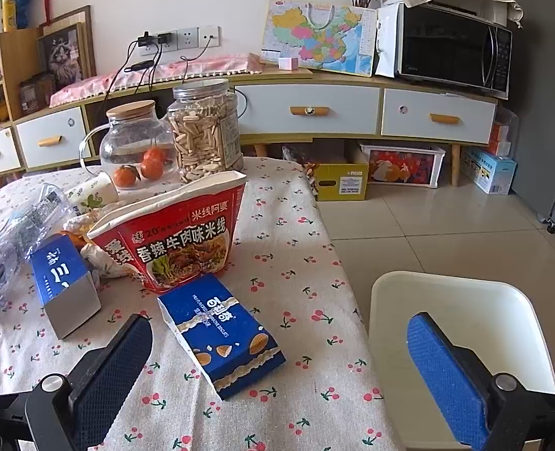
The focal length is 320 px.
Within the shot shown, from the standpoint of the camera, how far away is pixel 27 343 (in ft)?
0.699

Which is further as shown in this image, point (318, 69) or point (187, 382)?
point (318, 69)

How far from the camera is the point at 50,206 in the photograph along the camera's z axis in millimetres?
278

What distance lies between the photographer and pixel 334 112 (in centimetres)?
95.6

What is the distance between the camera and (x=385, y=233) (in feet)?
2.889

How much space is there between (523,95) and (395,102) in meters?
0.598

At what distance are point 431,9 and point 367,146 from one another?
1.785 feet

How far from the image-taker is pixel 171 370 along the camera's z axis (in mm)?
207

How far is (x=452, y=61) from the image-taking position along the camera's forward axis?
2.646ft

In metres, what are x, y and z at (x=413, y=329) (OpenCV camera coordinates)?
(0.050, 0.038, 0.103)

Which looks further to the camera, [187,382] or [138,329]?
[187,382]

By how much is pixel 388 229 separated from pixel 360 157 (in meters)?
0.327

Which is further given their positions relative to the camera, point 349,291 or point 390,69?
point 390,69

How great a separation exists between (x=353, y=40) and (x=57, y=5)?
1297 mm

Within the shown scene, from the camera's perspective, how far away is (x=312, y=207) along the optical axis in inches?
16.20

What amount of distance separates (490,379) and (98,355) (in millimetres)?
112

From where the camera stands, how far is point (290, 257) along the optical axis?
322 mm

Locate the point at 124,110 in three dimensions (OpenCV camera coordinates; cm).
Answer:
(-23.5, -17.7, 42.2)

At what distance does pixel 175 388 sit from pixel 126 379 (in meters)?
0.131

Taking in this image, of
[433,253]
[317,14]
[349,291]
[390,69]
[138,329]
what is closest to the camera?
[138,329]

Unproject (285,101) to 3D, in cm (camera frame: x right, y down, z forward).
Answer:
(2.5, -38.9, 93.7)

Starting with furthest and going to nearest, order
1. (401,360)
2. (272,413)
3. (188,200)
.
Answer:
(401,360) → (188,200) → (272,413)

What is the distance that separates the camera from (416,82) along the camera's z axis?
2.994 feet
